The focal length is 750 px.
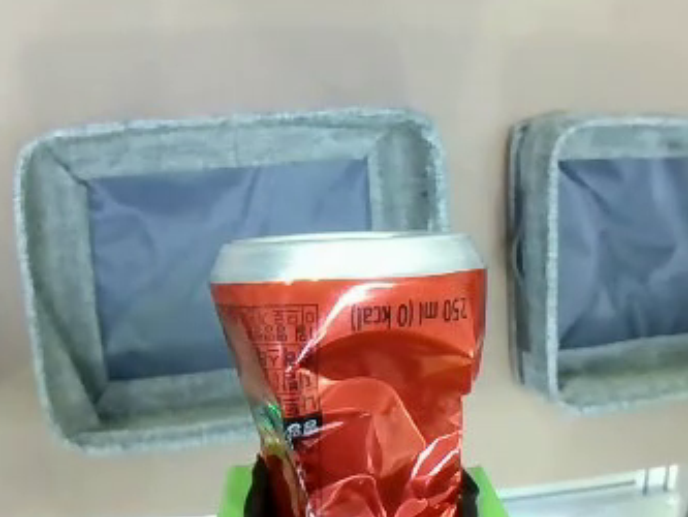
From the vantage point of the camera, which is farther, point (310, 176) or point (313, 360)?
point (310, 176)

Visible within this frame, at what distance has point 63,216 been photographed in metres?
0.523

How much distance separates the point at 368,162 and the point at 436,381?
45.7 cm

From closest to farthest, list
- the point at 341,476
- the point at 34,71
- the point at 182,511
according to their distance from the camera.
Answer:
the point at 341,476, the point at 34,71, the point at 182,511

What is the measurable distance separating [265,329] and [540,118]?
51.3cm

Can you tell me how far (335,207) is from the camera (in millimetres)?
570

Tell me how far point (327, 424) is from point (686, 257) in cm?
59.8

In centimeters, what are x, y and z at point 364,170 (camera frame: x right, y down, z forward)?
(1.6, -6.7, 56.9)

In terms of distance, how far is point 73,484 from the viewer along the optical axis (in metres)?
0.566

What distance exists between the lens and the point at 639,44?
0.604 m

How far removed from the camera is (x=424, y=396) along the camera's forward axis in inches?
4.80

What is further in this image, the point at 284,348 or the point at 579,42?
the point at 579,42

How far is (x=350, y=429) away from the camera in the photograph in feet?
0.394

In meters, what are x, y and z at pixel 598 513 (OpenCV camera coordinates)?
(0.298, 0.292, 0.802)

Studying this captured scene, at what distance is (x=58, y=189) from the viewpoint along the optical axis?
519 mm

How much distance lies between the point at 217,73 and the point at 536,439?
40.6 centimetres

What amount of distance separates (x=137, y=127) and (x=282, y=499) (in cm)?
37.3

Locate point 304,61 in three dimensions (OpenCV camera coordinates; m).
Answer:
(-0.029, -0.151, 0.558)

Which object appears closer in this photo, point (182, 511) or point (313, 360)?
point (313, 360)

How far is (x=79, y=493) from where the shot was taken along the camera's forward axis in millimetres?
568

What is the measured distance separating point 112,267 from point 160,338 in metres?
0.065

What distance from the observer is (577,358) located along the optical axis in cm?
61.7

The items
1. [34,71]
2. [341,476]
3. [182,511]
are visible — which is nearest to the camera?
[341,476]
